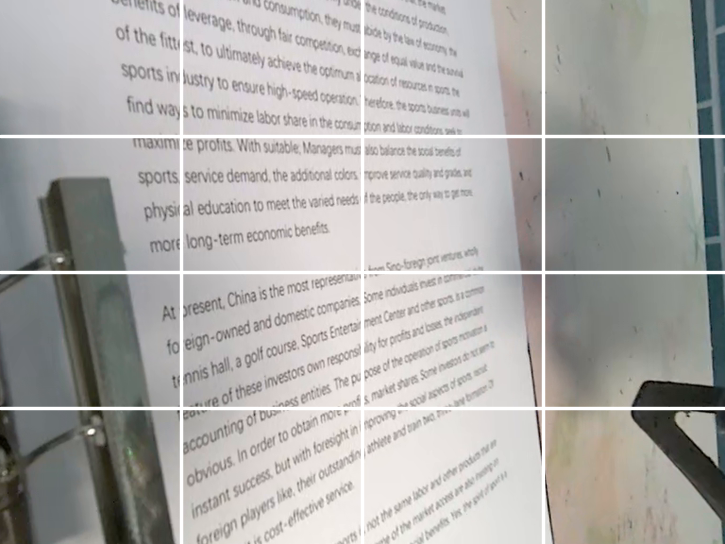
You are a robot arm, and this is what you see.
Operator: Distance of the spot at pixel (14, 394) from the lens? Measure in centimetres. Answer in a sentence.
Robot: In this image, the depth of the spot at pixel (14, 394) is roughly 10 cm.
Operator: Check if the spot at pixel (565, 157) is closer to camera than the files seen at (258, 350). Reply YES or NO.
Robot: NO
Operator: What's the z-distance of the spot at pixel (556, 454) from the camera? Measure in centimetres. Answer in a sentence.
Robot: The estimated depth of the spot at pixel (556, 454) from the camera is 31 cm.
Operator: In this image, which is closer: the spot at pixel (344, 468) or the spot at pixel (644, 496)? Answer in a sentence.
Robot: When the spot at pixel (344, 468) and the spot at pixel (644, 496) are compared by distance to the camera, the closer is the spot at pixel (344, 468).
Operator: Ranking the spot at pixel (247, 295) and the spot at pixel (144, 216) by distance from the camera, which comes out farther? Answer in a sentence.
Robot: Measured from the camera, the farther of the spot at pixel (247, 295) and the spot at pixel (144, 216) is the spot at pixel (247, 295).
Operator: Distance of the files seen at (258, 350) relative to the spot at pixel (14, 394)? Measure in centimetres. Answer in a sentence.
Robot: The distance of the spot at pixel (14, 394) from the files seen at (258, 350) is about 6 cm.
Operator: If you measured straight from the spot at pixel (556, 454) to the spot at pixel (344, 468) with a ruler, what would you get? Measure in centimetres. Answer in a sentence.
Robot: The straight-line distance between the spot at pixel (556, 454) and the spot at pixel (344, 468) is 17 cm.
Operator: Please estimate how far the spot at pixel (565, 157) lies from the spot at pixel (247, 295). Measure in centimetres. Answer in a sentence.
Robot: The spot at pixel (247, 295) lies at a distance from the spot at pixel (565, 157) of about 25 cm.
